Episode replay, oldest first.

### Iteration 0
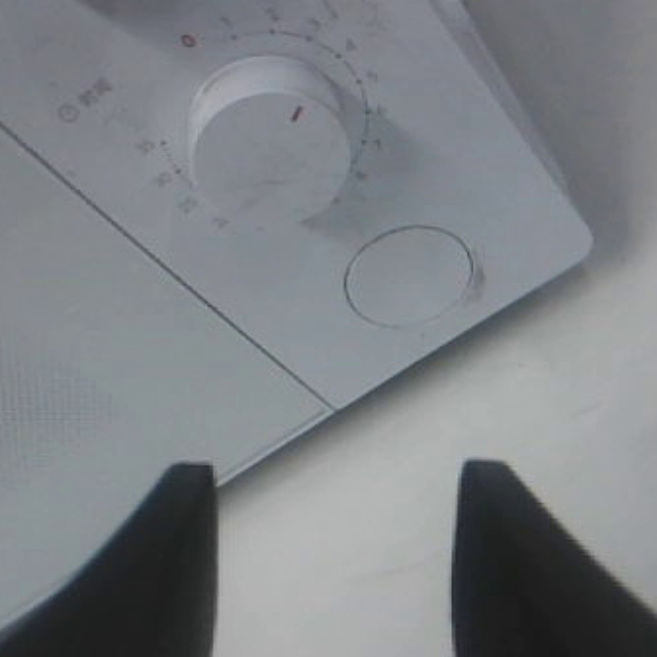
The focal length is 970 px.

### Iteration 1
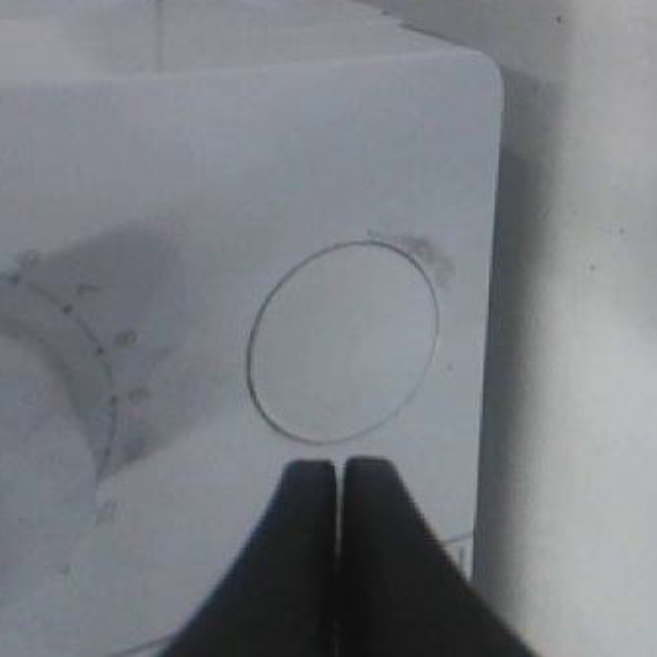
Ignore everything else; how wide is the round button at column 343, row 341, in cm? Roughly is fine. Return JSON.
{"result_cm": 4}
